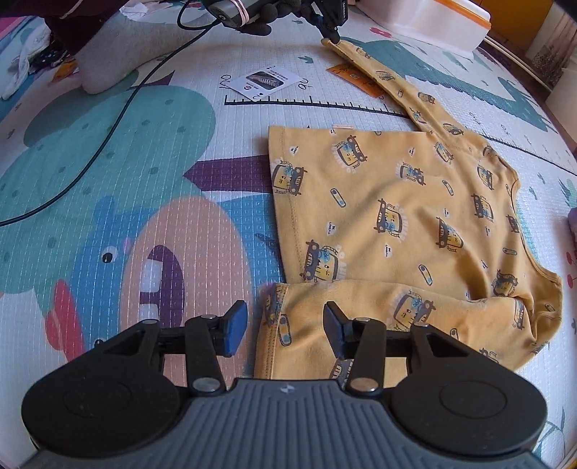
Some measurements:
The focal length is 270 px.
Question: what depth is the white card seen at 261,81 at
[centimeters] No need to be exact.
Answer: 30

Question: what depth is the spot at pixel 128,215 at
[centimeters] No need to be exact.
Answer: 21

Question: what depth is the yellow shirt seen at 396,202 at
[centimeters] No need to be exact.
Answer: 23

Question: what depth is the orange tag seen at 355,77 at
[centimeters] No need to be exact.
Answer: 33

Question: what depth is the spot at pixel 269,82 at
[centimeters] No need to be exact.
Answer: 30

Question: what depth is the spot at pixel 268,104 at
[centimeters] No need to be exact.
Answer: 28

